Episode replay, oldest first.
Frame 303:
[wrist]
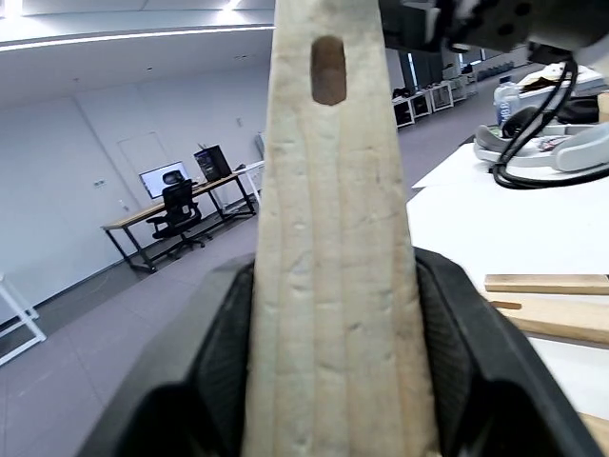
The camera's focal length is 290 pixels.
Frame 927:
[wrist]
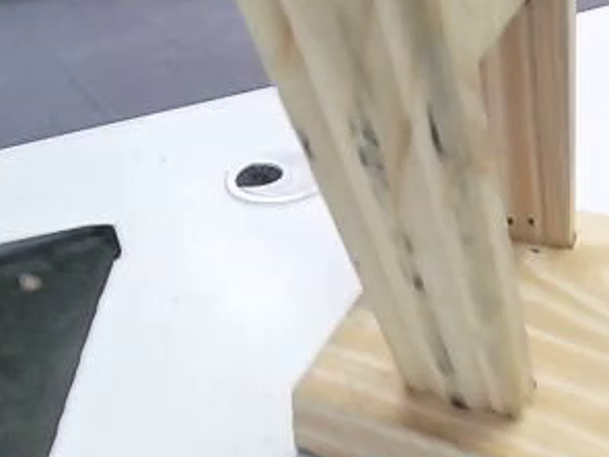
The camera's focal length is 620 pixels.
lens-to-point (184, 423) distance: 232 mm
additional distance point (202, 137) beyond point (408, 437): 231 mm
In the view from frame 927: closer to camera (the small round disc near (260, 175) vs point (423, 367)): point (423, 367)
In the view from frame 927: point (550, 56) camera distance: 210 mm
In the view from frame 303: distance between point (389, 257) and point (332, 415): 38 mm
